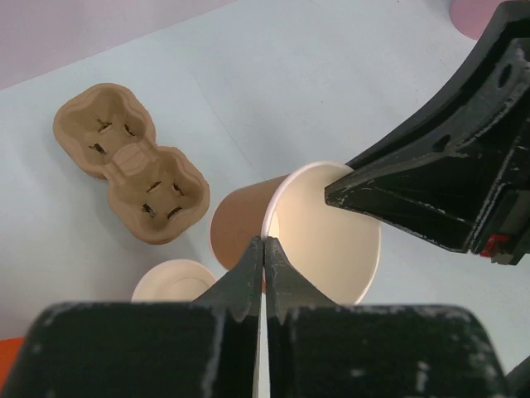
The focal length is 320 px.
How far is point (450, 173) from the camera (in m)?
0.153
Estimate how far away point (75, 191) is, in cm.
43.6
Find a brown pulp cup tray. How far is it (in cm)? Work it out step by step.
Position in the image: (159, 194)
Edge pixels: (76, 97), (187, 227)
Apparent span = √((187 − 76)² + (227 − 97)²) = 171 px
Real span ≈ 21.1 cm
Distance = focal length × real span ÷ apparent span = 320 × 21.1 ÷ 171 = 39.5 cm
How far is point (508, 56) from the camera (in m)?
0.115
